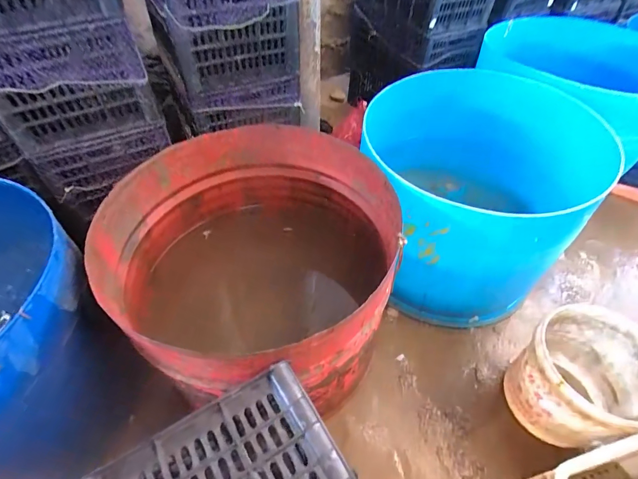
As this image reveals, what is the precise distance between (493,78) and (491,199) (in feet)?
1.099

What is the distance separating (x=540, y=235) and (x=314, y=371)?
1.666ft

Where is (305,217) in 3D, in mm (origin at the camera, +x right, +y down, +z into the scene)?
(-37, -63, 1064)

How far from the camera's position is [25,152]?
79.2 centimetres

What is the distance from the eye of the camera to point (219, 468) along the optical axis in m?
0.439

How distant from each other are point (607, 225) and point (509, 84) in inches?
24.45

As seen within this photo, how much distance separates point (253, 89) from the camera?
942mm

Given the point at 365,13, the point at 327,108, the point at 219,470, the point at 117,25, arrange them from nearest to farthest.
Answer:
the point at 219,470
the point at 117,25
the point at 365,13
the point at 327,108

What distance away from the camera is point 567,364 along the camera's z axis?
0.924 m

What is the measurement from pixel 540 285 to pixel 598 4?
1.143 metres

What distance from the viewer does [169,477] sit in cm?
43.3

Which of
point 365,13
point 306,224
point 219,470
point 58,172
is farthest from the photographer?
point 365,13

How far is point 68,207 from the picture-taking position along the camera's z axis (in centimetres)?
92.2

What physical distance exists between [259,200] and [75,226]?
467 mm

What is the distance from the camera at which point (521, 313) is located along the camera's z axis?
1030 mm

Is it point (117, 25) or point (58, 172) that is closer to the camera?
point (117, 25)

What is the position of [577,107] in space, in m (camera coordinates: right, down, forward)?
(0.756, -0.384, 1.084)

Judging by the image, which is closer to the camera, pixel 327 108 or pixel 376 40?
pixel 376 40

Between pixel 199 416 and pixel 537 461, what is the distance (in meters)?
0.742

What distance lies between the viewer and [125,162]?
36.07 inches

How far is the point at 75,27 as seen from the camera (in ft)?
2.259

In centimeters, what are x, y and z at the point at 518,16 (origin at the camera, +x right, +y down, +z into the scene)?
(69.9, -78.0, 130.1)
